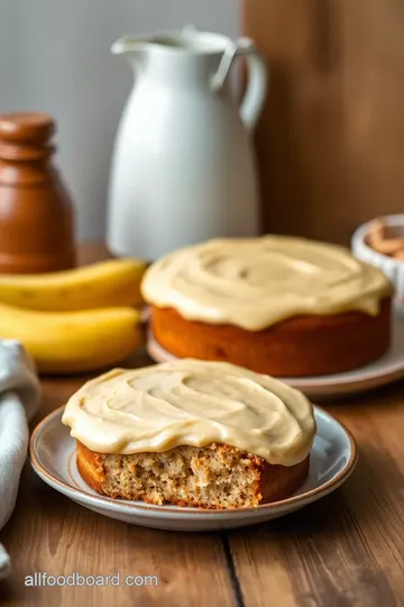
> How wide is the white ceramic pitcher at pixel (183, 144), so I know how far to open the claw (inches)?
5.0 inches
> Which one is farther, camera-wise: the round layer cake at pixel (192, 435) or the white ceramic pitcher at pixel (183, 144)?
the white ceramic pitcher
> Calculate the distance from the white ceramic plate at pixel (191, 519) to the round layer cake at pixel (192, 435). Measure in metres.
0.057 metres
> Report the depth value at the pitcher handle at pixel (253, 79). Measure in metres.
1.579 metres
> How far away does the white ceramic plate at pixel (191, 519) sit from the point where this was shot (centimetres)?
106.9 centimetres
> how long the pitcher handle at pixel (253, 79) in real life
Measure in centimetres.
8.2 centimetres
